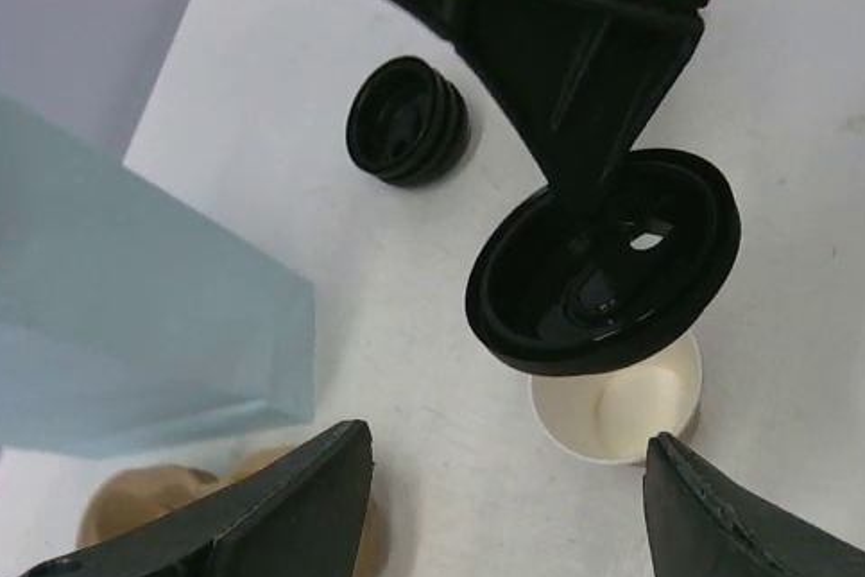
- If the camera turned toward the light blue paper bag located at (x=124, y=327) and badly overshot, from which edge of the view would the light blue paper bag located at (x=124, y=327) leave, left or right?
= right
- Because of the light blue paper bag located at (x=124, y=327), which side of the frame is the safe lane, left or right?
= right
- To back away from the lid located at (x=577, y=292), should the gripper move toward the left or right side of the image?
= left
